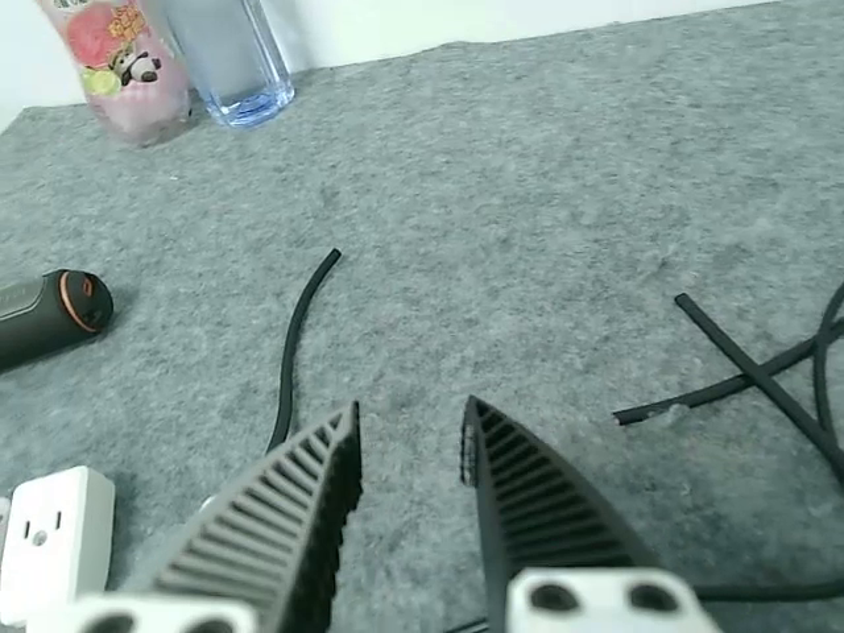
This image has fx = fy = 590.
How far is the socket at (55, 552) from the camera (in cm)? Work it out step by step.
Actual span ~ 4.6 cm
Opposite edges: (52, 604), (62, 471)
Span in the image = sqrt((62 - 52)**2 + (604 - 471)**2) = 133 px
Distance from the camera = focal length * actual span / span in the image = 590 * 4.6 / 133 = 20.4 cm
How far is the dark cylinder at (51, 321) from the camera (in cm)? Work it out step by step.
Actual span ~ 3.6 cm
Opposite edges: (37, 278), (61, 349)
Span in the image = sqrt((61 - 37)**2 + (349 - 278)**2) = 75 px
Distance from the camera = focal length * actual span / span in the image = 590 * 3.6 / 75 = 28.3 cm
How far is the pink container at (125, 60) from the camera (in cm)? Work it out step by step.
Actual span ~ 6.4 cm
Opposite edges: (79, 78), (169, 32)
Span in the image = sqrt((169 - 79)**2 + (78 - 32)**2) = 101 px
Distance from the camera = focal length * actual span / span in the image = 590 * 6.4 / 101 = 37.4 cm
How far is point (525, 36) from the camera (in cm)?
40.9
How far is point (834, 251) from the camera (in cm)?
23.7
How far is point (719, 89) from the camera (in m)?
0.32
